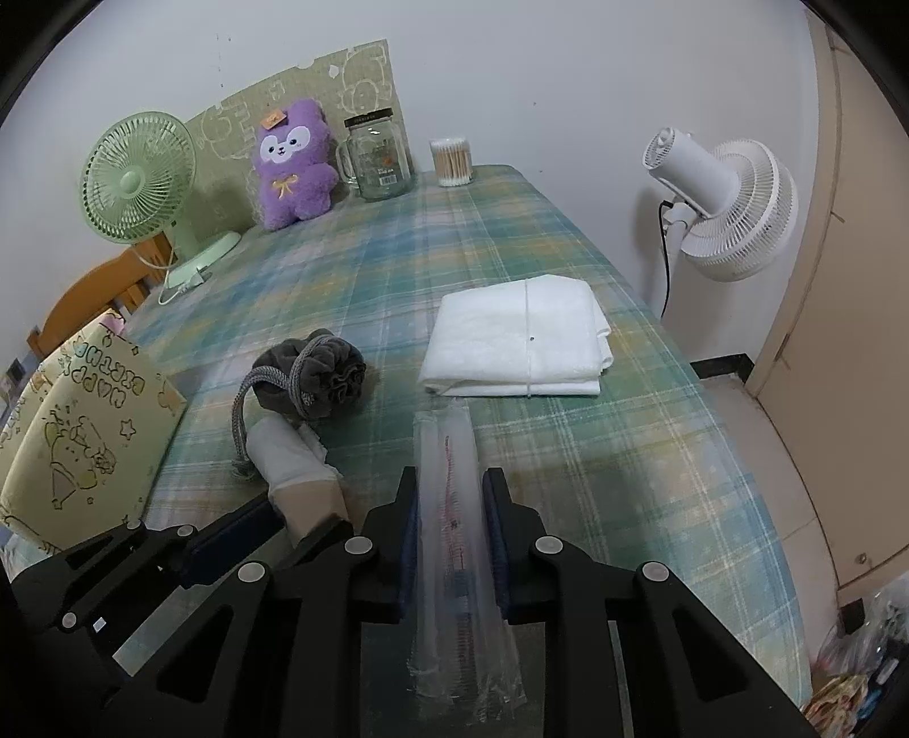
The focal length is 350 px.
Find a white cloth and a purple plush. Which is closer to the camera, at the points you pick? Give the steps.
White cloth: at (528, 336), depth ≈ 16.3 cm
Purple plush: at (298, 177), depth ≈ 43.2 cm
Comparison: 16.3 < 43.2
Closer to the camera: white cloth
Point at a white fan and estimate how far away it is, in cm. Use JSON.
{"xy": [714, 226], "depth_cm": 40.7}
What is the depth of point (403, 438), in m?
0.165
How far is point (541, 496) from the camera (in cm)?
13.4
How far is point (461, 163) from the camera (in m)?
0.432
